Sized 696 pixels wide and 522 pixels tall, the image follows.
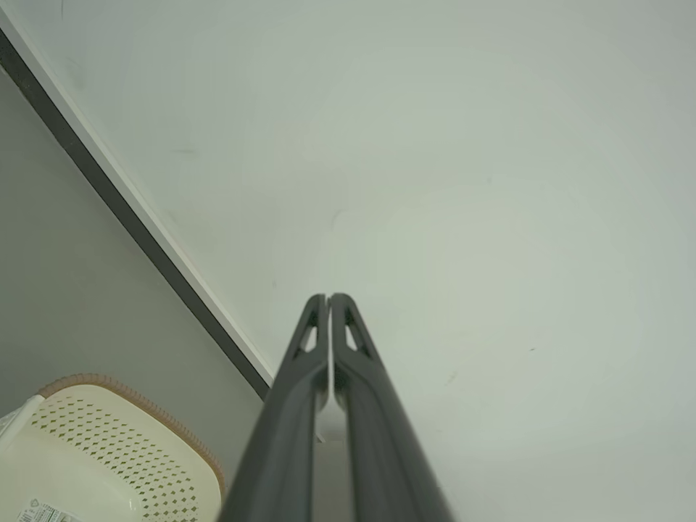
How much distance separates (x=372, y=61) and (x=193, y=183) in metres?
0.341

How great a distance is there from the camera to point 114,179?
583 mm

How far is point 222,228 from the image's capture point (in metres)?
0.625

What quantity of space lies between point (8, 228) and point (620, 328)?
1007mm

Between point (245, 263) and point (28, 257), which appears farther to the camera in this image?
point (245, 263)

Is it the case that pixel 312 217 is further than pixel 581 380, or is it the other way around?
pixel 581 380

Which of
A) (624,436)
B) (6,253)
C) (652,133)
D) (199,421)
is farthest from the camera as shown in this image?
(624,436)

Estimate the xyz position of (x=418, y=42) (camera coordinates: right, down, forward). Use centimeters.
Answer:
(9.3, -28.9, 48.0)

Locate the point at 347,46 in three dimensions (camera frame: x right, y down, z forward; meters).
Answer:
(-0.001, -0.290, 0.486)

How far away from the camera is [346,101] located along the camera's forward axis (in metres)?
0.516

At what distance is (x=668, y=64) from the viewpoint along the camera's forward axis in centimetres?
47.1

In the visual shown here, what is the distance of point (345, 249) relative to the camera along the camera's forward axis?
627 mm

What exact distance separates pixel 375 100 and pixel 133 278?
0.510m

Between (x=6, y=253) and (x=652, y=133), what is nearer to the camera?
(x=6, y=253)

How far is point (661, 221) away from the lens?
1.857ft

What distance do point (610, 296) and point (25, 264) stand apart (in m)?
0.926

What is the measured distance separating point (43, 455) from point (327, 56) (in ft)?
2.061

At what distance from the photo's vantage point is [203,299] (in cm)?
69.1

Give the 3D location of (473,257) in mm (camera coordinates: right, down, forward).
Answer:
(212, -5, 619)

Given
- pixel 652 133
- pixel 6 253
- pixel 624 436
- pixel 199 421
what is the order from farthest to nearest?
pixel 624 436 → pixel 199 421 → pixel 652 133 → pixel 6 253

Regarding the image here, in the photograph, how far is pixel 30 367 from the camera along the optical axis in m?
0.408

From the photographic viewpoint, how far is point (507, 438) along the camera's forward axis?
82.0 cm

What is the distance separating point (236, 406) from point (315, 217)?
453mm
